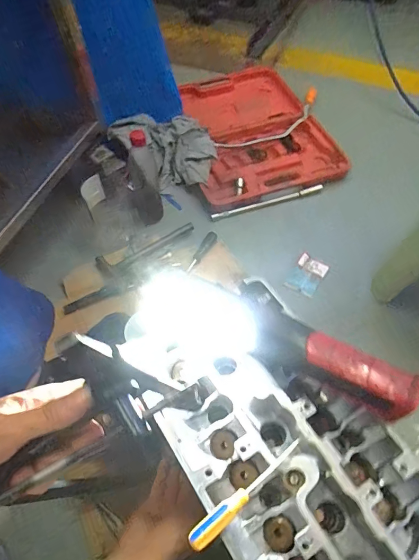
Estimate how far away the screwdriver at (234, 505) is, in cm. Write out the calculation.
Edge pixels: (191, 547), (268, 469)
Real span across the view ≈ 9.8 cm
Span in pixels = sqrt((268 - 191)^2 + (547 - 469)^2) = 110 px
Focal length ≈ 380 px
Depth = focal length * real span / span in pixels = 380 * 9.8 / 110 = 33.9 cm
